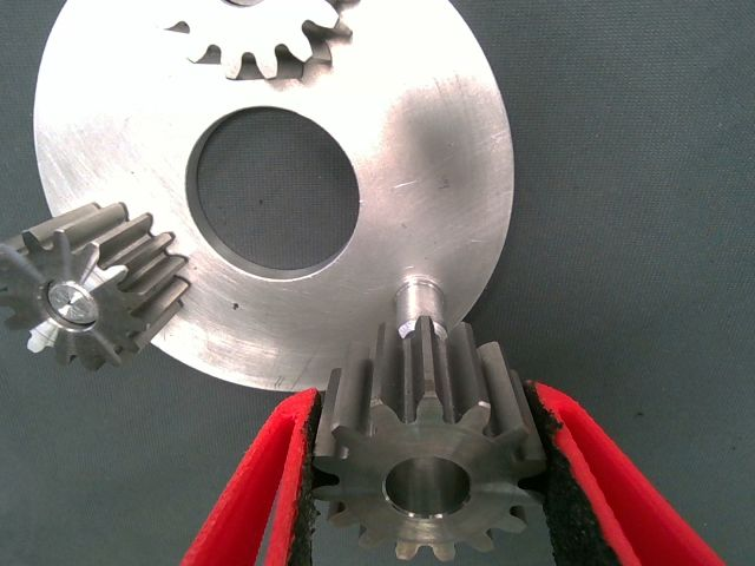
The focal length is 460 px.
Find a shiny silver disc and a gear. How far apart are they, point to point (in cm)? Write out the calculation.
Shiny silver disc: at (407, 97), depth: about 11.7 cm
Gear: at (90, 283), depth: about 11.4 cm
Gap in the image plane: about 9.4 cm
Depth gap = 11.7 - 11.4 = 0.3 cm
Total distance = sqrt(gap in the image plane^2 + depth gap^2) = sqrt(9.4^2 + 0.3^2) = 9.4 cm
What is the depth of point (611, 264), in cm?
14.1
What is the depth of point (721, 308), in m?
0.14
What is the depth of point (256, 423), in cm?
17.4
